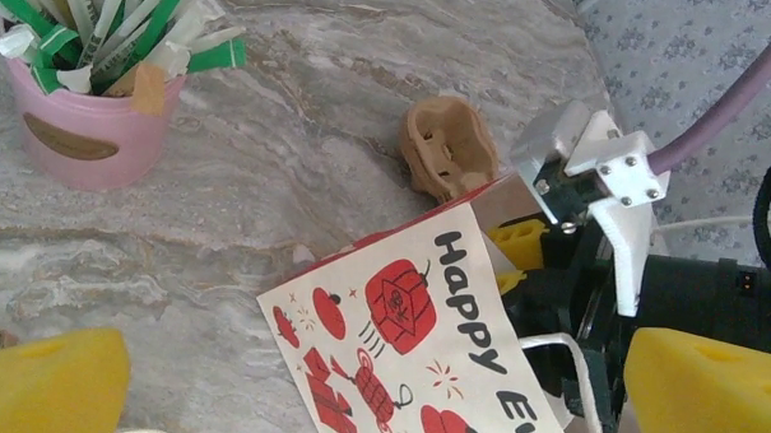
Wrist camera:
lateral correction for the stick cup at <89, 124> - left
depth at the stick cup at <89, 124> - 0.298 m
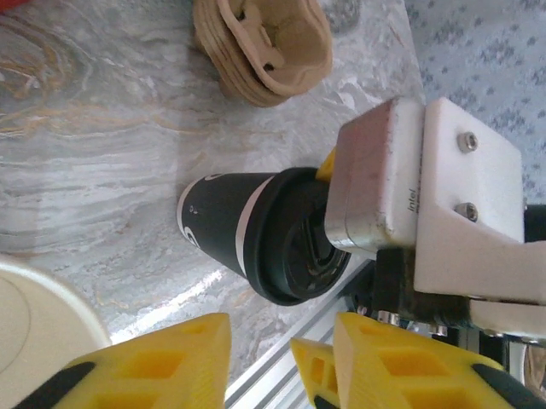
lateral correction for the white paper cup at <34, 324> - left
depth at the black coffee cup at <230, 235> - 0.203 m
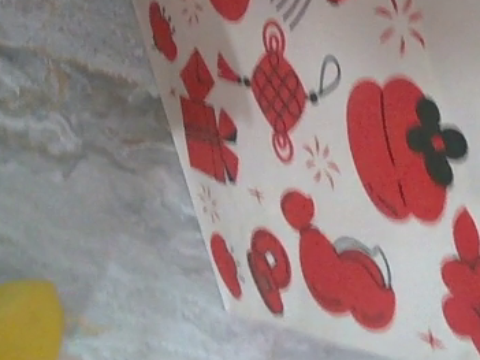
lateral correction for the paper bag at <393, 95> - right
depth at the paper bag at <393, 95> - 0.190 m
